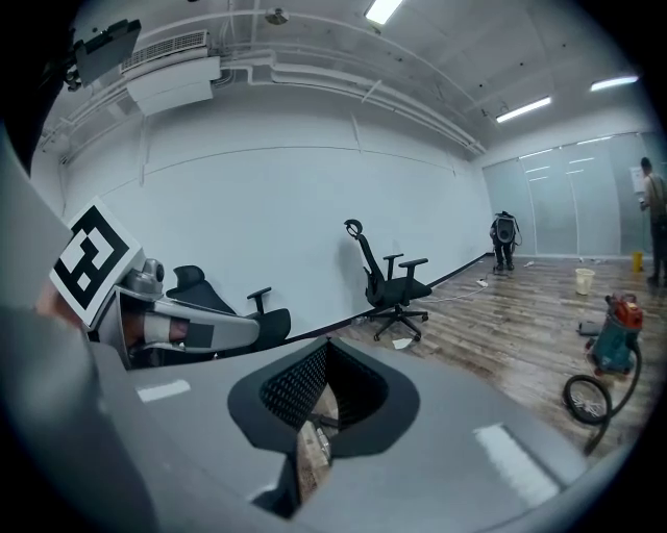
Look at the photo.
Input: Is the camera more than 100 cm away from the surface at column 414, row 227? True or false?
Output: true
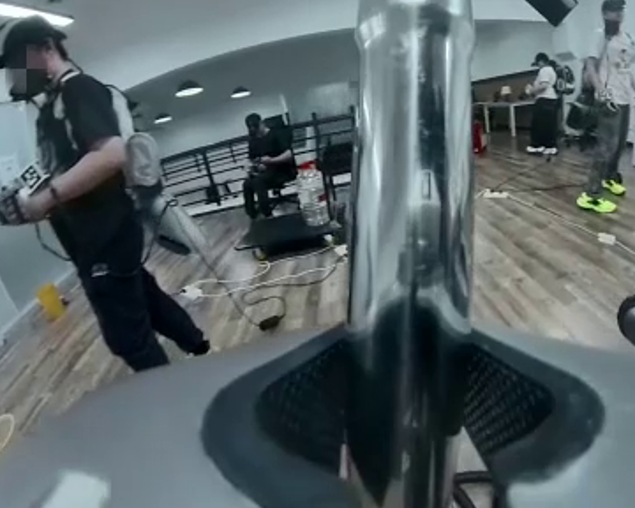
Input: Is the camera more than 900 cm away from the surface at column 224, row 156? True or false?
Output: false
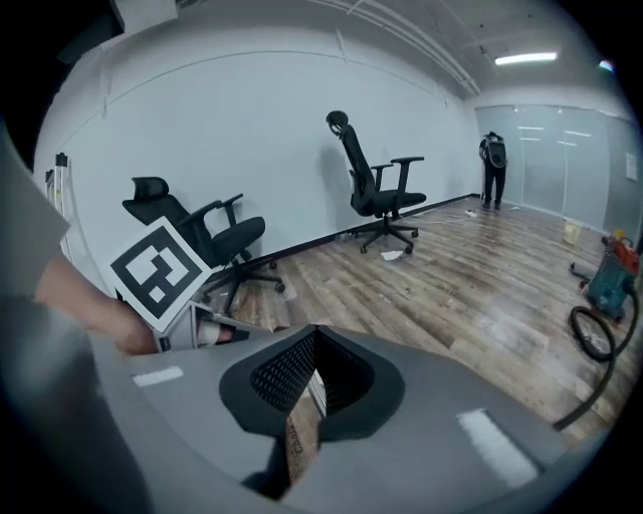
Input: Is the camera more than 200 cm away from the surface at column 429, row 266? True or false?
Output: false
